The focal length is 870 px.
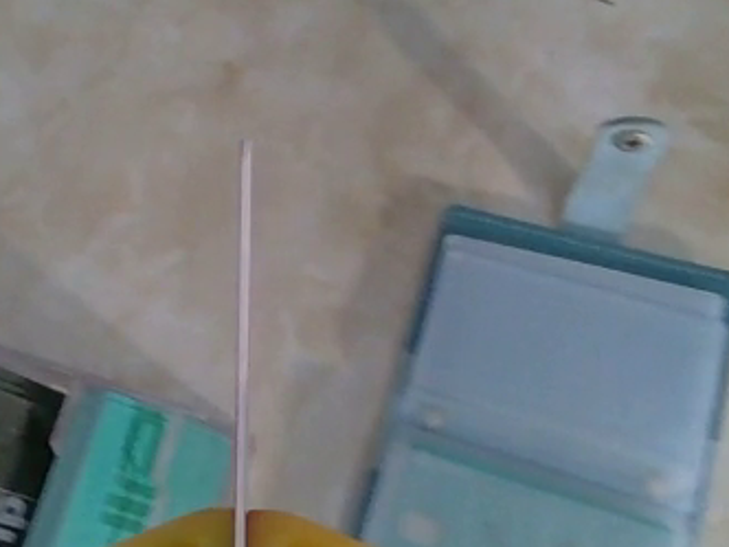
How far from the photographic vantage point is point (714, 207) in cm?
33.1

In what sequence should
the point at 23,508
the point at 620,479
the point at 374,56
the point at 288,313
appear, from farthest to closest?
the point at 374,56, the point at 288,313, the point at 620,479, the point at 23,508

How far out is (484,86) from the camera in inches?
13.77

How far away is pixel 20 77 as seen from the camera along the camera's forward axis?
356 mm

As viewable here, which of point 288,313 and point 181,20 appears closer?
point 288,313

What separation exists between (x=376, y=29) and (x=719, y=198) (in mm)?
145

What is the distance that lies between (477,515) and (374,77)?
172 mm

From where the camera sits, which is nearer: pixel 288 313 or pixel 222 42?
pixel 288 313

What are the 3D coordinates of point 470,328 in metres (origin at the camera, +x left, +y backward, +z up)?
(-0.036, -0.309, -0.019)

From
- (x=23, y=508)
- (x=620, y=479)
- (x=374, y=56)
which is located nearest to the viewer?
(x=23, y=508)

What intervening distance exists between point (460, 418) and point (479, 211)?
0.08 metres

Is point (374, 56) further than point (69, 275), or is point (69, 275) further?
point (374, 56)

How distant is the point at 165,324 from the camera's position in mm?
320

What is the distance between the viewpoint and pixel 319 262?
1.073 ft

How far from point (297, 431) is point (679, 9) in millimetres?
224

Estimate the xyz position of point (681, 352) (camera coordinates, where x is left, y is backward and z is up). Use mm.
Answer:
(-104, -305, -26)

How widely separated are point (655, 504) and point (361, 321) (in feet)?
0.36

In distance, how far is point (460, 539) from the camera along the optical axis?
28.6 cm

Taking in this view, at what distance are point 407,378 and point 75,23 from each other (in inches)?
8.33

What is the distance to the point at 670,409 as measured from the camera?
0.982ft

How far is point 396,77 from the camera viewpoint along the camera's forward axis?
0.35 metres

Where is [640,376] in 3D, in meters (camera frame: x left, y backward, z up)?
(-0.090, -0.303, -0.034)

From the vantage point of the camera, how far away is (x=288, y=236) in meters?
0.33
